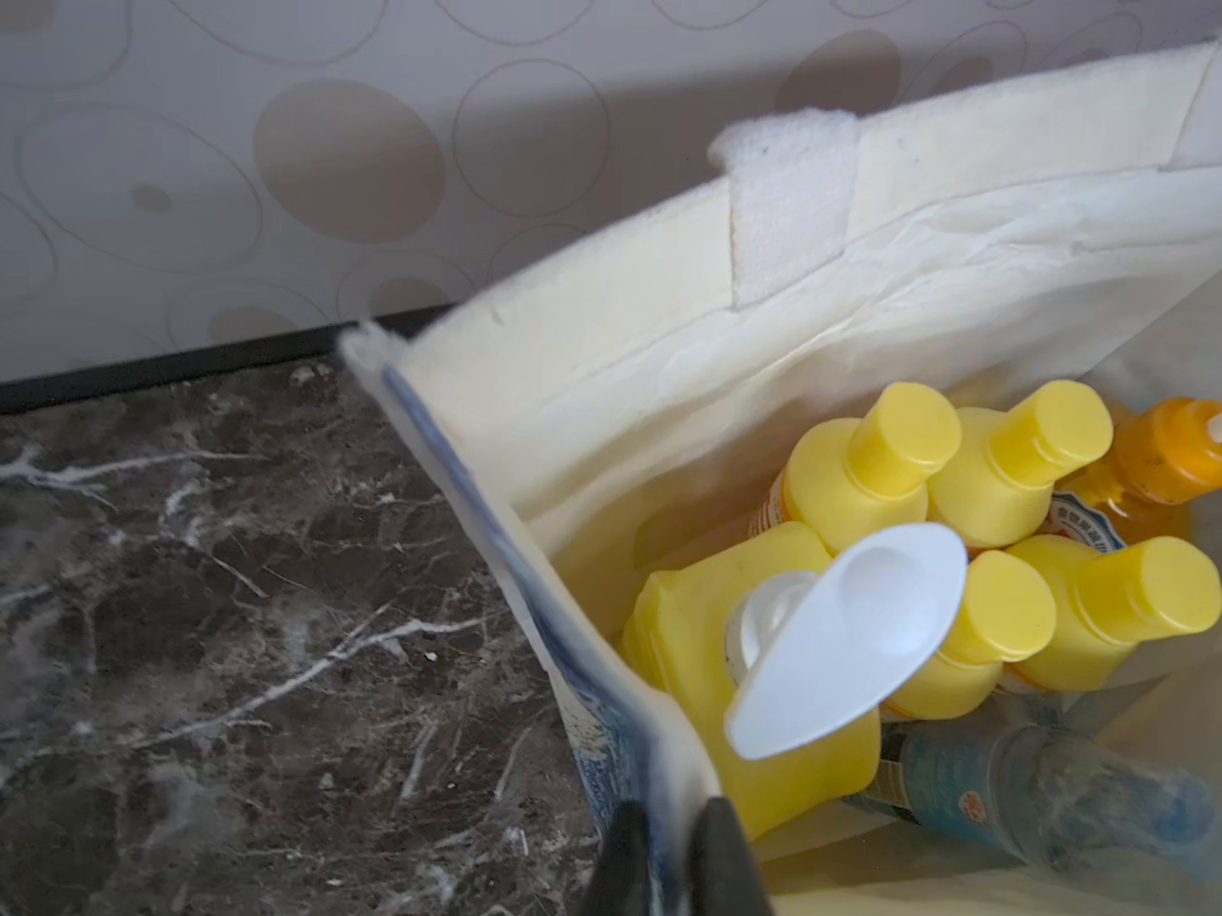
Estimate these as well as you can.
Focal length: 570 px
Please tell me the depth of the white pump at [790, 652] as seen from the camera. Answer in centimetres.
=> Somewhere near 10.1 centimetres.
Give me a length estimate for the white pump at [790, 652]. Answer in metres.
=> around 0.047 metres
